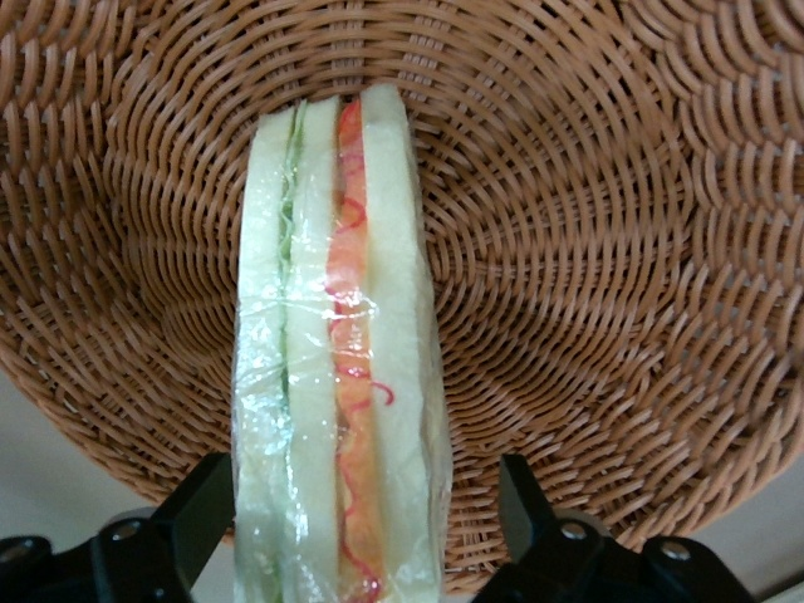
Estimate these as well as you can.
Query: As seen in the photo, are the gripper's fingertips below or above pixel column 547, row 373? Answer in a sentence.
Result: In the photo, the gripper's fingertips are below pixel column 547, row 373.
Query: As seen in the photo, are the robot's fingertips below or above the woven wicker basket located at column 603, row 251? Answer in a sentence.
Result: The robot's fingertips appear below the woven wicker basket located at column 603, row 251 in the photo.
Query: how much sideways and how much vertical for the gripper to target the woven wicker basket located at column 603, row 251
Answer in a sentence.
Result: The end effector points straight at the woven wicker basket located at column 603, row 251 after shifting 83 mm right and 70 mm up.
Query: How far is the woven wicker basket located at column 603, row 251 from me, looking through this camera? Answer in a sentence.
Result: From where the picture was taken, the woven wicker basket located at column 603, row 251 is about 173 mm away.
